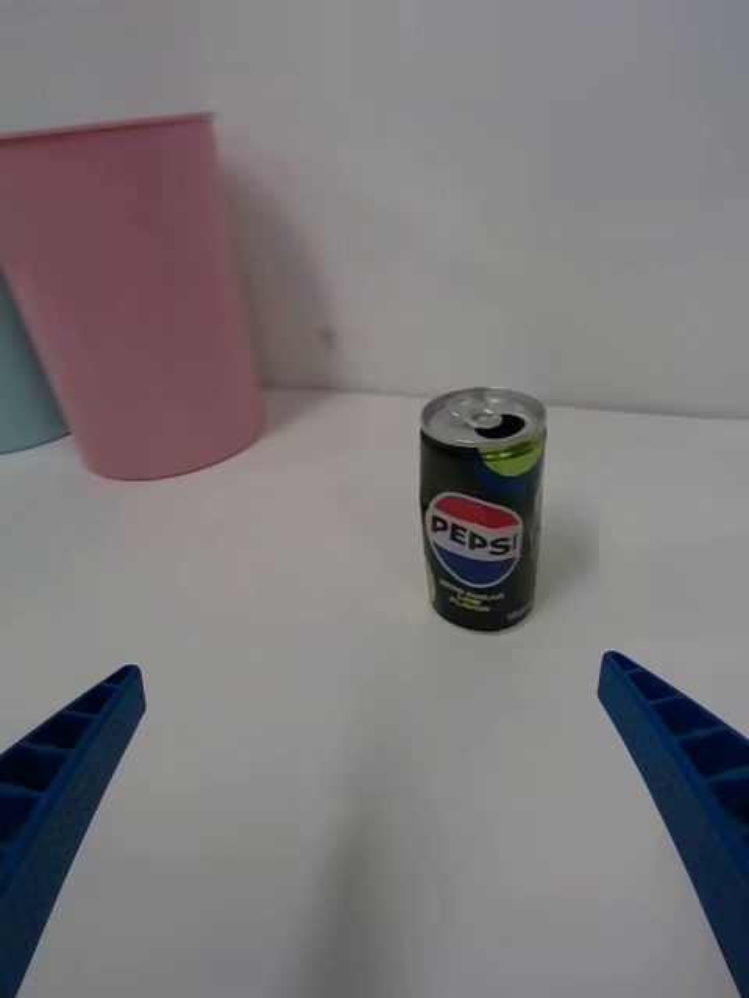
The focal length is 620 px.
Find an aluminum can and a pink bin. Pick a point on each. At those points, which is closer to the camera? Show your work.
Aluminum can: pixel (484, 509), depth ≈ 25.1 cm
Pink bin: pixel (142, 289), depth ≈ 38.0 cm
Depths: 25.1 < 38.0
Answer: aluminum can
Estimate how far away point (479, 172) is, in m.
0.414
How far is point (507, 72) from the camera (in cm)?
37.9
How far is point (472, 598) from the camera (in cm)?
27.8
